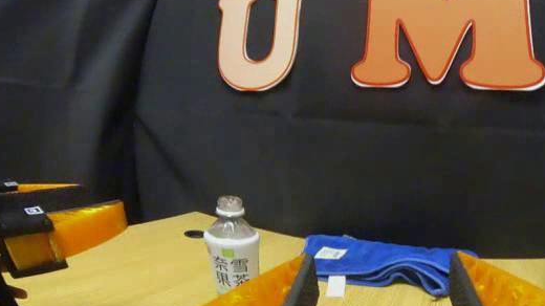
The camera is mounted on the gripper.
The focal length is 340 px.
- point [407, 48] depth from viewpoint: 51.9 centimeters
- camera range gap point [123, 198] over point [444, 112]: 48.2 centimeters
- point [431, 145] z-depth: 51.9 centimeters
- point [179, 291] z-depth: 48.5 centimeters
- point [444, 112] distance from point [433, 154]: 8.5 centimeters
- point [368, 246] distance to camera: 60.0 centimeters
- depth reading for point [433, 154]: 52.0 centimeters
